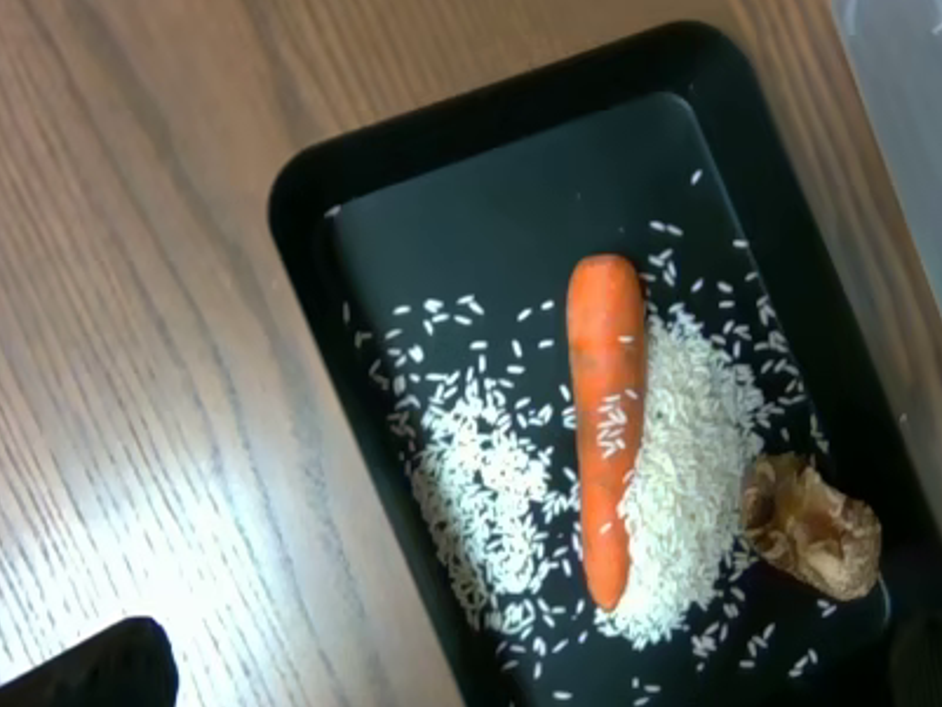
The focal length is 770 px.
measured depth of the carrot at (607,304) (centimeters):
29
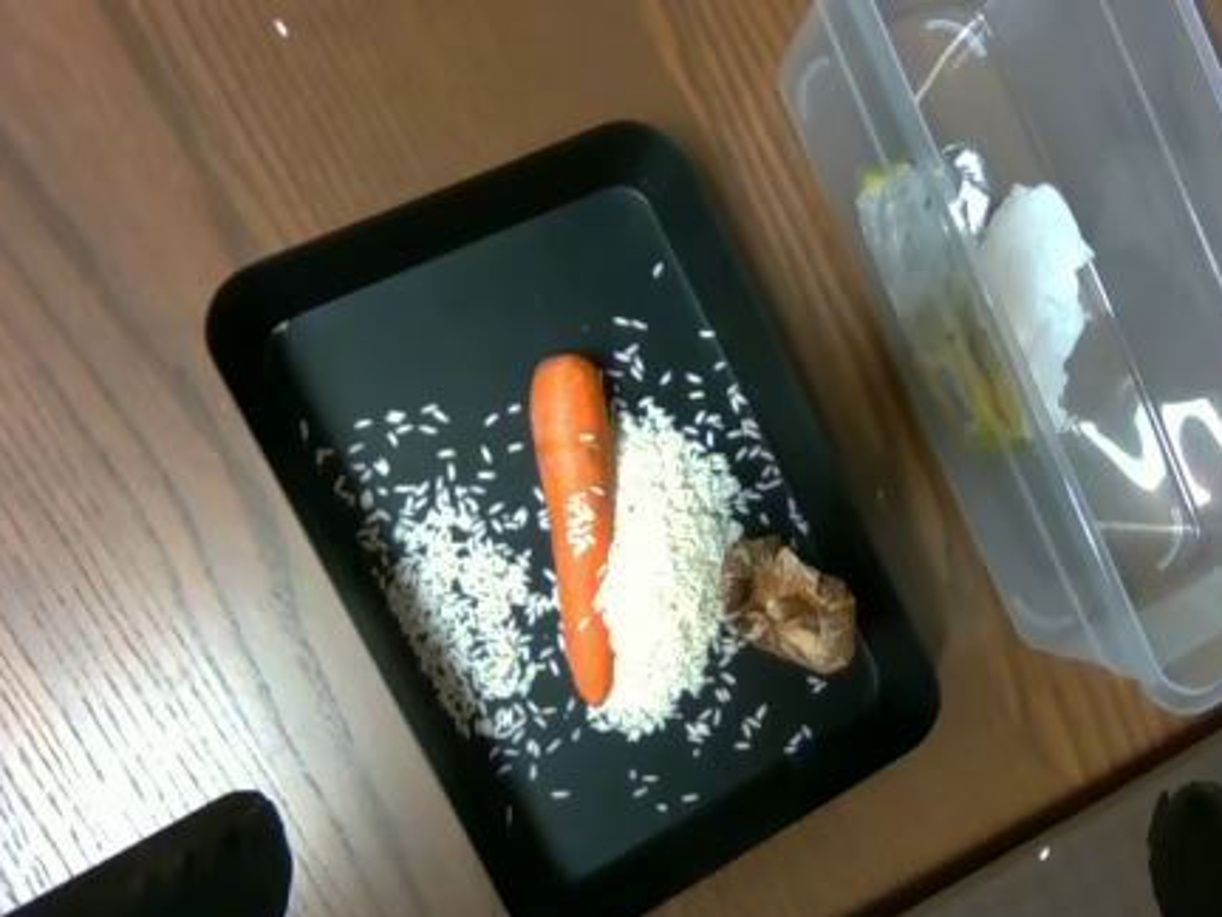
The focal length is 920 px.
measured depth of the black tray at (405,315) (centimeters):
36
